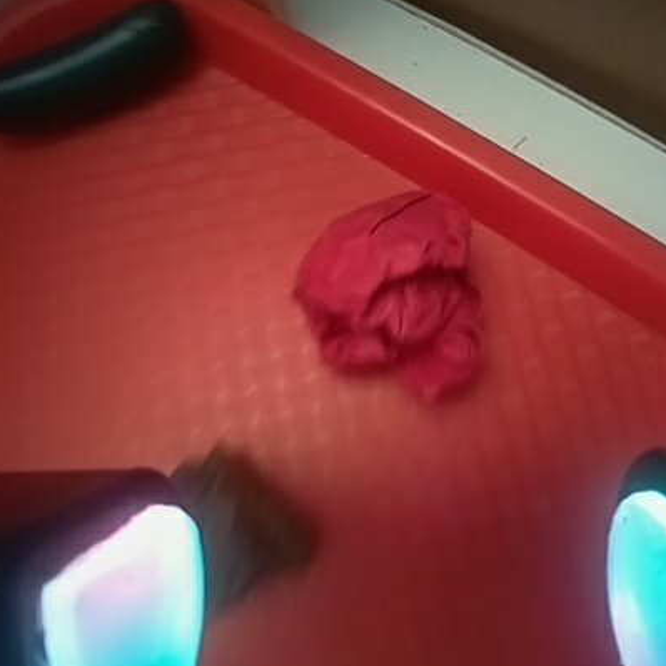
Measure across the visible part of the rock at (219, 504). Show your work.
Real size ~ 3.5 cm
Opposite edges: (192, 459), (265, 580)
Size in the image = sqrt((265 - 192)**2 + (580 - 459)**2) = 141 px
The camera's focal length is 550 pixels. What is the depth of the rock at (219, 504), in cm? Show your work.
Distance from the camera = focal length * real size / size in the image = 550 * 3.5 / 141 = 13.7 cm
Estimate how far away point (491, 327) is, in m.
0.161
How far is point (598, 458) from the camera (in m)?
0.153
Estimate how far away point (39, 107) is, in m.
0.162
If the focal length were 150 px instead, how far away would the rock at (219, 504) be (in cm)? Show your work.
Distance from the camera = focal length * real size / size in the image = 150 * 3.5 / 141 = 3.7 cm
